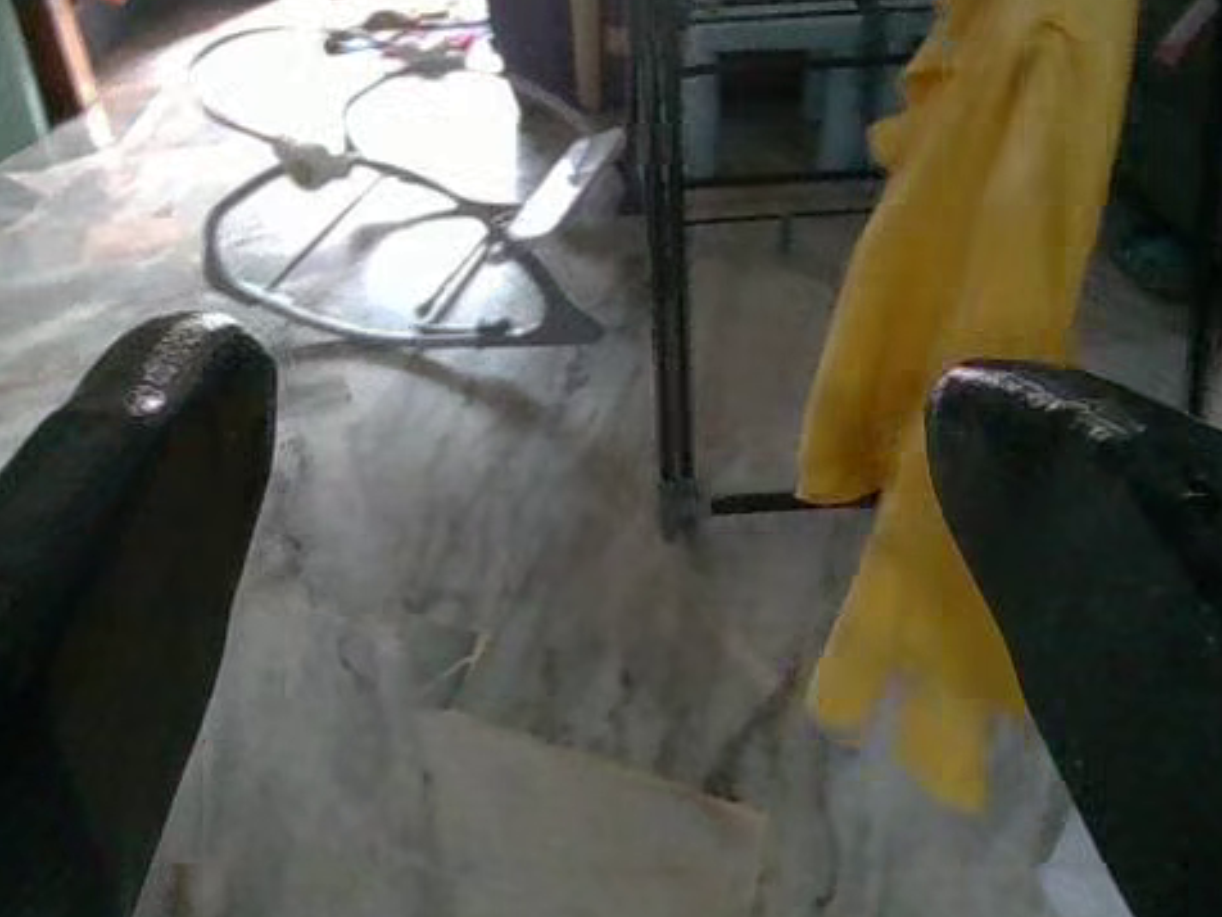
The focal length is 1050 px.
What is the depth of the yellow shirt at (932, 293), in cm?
50.7
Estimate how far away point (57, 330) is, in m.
1.505
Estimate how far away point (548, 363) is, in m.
1.352
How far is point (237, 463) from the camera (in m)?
0.090
